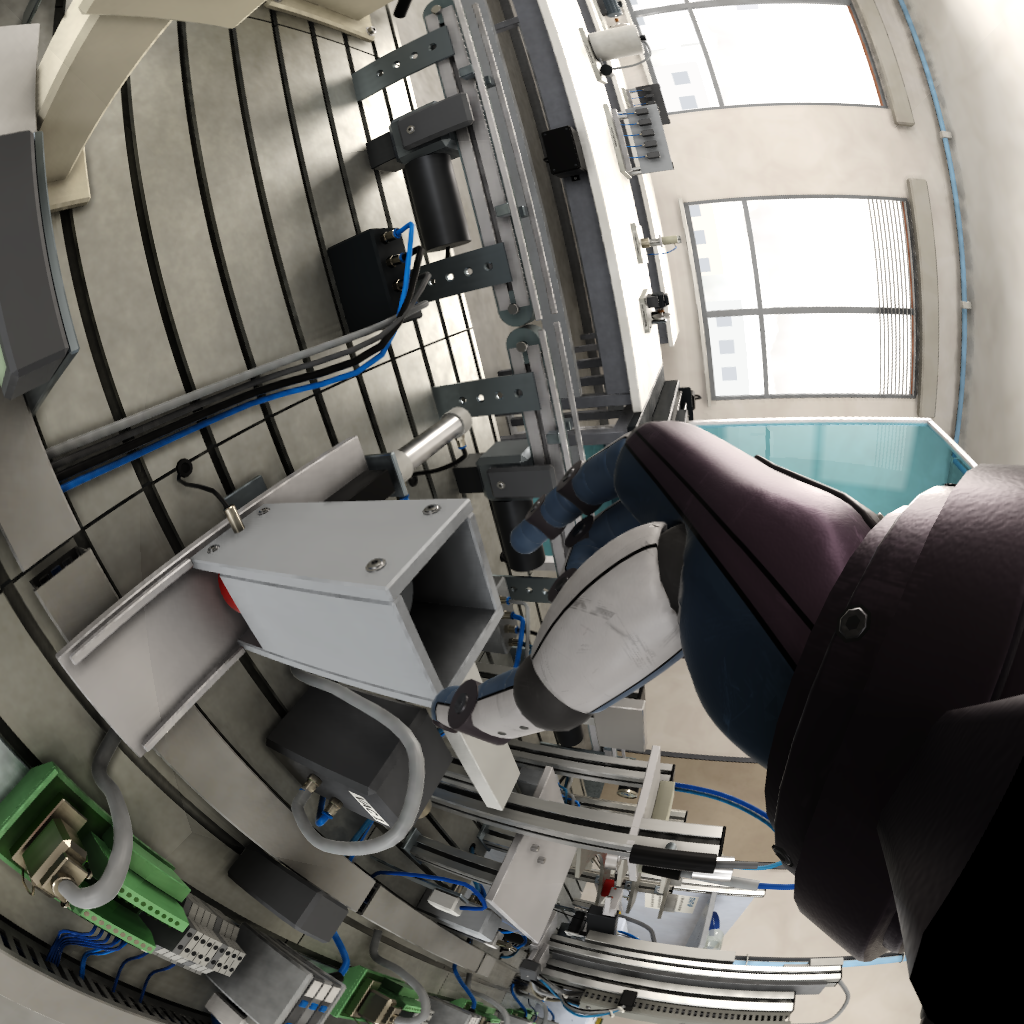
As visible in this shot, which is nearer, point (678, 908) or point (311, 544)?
point (311, 544)

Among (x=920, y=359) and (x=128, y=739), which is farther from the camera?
(x=920, y=359)

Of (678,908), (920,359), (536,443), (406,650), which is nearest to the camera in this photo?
(406,650)

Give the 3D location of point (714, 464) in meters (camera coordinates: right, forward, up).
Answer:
(0.037, 0.080, 0.009)

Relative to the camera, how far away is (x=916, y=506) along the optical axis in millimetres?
40

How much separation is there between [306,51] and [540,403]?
41.5cm

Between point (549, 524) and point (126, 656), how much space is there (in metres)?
0.19

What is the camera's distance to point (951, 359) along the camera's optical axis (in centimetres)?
244.5

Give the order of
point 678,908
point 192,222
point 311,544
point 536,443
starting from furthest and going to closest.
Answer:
point 678,908, point 536,443, point 192,222, point 311,544

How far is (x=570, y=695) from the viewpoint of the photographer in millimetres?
84

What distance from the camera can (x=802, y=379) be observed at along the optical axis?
235.73 inches

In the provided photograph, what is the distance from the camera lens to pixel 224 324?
247mm

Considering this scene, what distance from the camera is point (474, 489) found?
498 mm

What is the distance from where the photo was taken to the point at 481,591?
0.599 ft

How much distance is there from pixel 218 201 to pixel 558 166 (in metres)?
1.18

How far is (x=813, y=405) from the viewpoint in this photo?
3176mm

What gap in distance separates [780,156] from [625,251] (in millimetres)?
2497

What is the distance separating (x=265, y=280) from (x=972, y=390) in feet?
13.93

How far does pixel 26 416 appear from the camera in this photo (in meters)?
0.12

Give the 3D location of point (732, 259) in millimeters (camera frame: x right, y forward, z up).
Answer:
(3081, 5480, 3528)

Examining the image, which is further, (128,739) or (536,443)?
(536,443)

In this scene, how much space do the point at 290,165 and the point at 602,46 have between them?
72.55 inches

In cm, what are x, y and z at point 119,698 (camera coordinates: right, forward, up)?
(-16.7, 14.1, -7.9)
